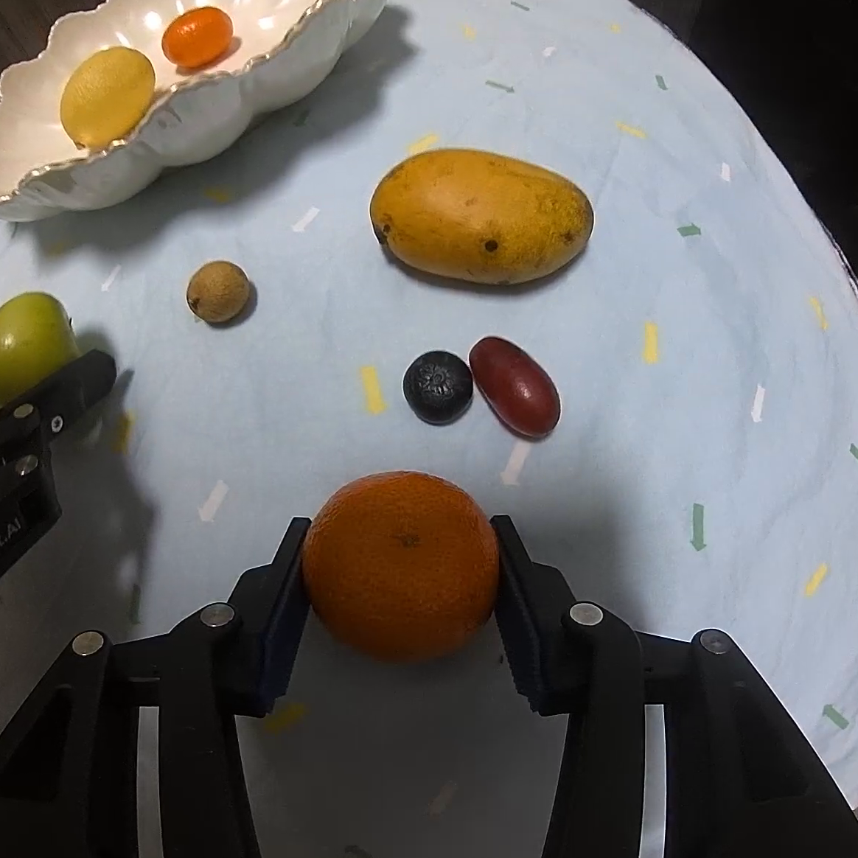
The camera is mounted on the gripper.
Question: If I want to set a napkin beside the blueberry on the side facing the green fruit located at (26, 338), which side of the blueberry is that in the image, right or left?
Answer: Left.

Question: If the mango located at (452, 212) were pushed directly away from the small brown fruit located at (218, 288), would it move to the left or right in the image?
Answer: Right.

Question: If this photo were flipped upside down, would the blueberry appear above the mango?
Answer: Yes.

Question: If a lid made to fit the mango were put over the small brown fruit located at (218, 288), would it be too small?
Answer: No.

Question: Once the image is turned upside down by a half-turn rotation, is the small brown fruit located at (218, 288) on the right or left of the blueberry?
Answer: Right.

Question: Should a gripper that must stay clear of the green fruit located at (26, 338) avoid moving left from the mango, as seen by the camera?
Answer: Yes.

